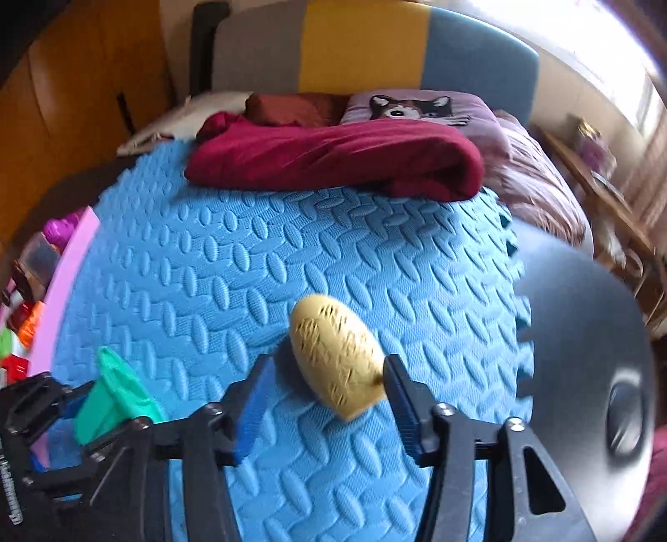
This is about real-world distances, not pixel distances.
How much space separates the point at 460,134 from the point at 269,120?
36.3 centimetres

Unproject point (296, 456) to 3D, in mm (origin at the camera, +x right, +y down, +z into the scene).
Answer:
(-18, 93, 122)

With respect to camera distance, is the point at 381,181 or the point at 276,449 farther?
the point at 381,181

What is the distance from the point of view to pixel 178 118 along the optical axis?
1.487 feet

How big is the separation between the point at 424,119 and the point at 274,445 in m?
0.589

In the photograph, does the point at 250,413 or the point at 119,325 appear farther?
the point at 119,325

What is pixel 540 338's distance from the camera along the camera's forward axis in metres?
0.165

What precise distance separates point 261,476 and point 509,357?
0.620 feet

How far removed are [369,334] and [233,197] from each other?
7.65 inches

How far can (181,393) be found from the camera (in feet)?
0.446

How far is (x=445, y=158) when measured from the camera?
17.7cm

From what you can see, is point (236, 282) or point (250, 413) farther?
point (236, 282)

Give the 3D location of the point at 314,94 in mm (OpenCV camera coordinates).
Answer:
(-39, -592, 607)

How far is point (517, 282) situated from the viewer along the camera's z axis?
0.193m

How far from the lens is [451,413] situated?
7.2cm

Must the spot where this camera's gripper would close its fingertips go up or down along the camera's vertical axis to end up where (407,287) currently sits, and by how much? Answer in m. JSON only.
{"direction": "up", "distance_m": 0.039}

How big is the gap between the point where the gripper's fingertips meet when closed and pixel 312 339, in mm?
15

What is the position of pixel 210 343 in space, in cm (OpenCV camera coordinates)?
(-7.8, 3.5, 15.5)

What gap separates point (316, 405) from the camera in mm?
139

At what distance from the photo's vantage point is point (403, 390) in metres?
0.091

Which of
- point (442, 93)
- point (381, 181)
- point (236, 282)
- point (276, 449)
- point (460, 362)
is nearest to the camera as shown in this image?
point (276, 449)

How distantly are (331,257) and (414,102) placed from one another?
54.8 cm

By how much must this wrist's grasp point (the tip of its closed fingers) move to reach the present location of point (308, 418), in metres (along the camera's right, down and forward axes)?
(-0.012, 0.037, 0.005)

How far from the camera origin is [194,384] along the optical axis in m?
0.140

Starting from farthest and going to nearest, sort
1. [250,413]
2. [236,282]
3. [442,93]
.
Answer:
[442,93], [236,282], [250,413]

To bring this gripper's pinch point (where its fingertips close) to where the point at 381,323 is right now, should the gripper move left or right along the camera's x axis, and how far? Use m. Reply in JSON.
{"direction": "right", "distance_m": 0.035}
